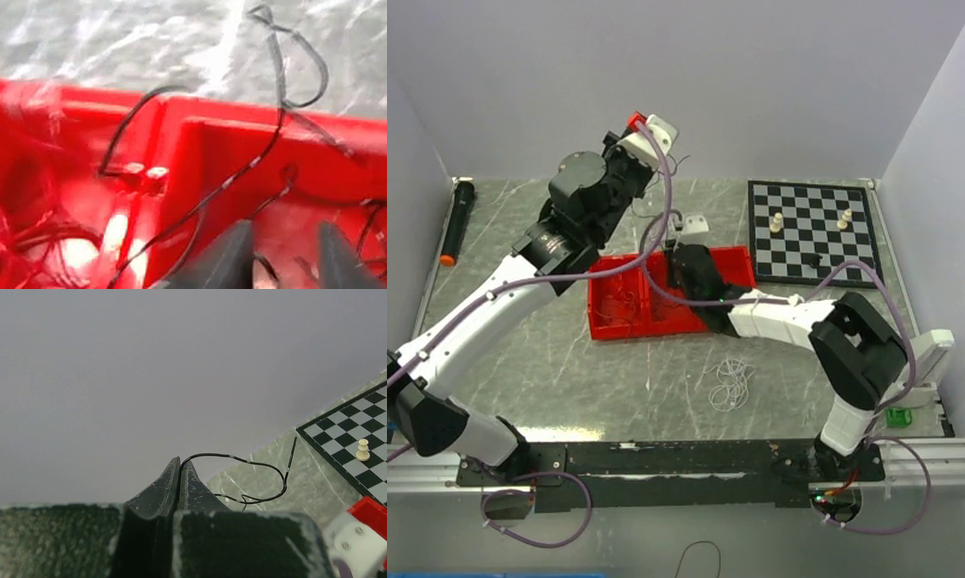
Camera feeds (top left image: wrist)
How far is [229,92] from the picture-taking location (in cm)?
30.4

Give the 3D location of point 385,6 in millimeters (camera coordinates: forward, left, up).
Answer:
(295, -101, 73)

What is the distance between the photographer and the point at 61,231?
300mm

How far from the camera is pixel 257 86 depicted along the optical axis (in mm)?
300

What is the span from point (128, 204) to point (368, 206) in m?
0.104

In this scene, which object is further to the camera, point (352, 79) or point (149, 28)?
point (149, 28)

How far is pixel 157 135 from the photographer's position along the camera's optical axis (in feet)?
0.711

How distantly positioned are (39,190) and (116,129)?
0.102m

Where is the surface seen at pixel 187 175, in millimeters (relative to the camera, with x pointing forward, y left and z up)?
(219, 1, -12)

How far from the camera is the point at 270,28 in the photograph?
31.0 cm

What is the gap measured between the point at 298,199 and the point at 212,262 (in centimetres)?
15.2

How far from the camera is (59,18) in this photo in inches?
13.89

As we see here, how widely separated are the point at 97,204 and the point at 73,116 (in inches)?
2.99

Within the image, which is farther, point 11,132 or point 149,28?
point 149,28

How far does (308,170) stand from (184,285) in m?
0.119

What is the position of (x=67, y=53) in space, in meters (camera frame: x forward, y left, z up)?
(0.342, 0.068, 0.050)

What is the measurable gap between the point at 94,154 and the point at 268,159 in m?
0.079

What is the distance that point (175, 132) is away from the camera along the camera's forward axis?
0.705 ft

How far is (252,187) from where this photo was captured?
0.800 ft

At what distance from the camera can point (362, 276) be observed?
10.3 cm

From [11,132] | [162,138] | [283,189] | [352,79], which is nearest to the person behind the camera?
[162,138]

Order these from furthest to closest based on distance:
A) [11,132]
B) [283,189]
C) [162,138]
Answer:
[11,132], [283,189], [162,138]

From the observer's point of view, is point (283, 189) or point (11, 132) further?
point (11, 132)
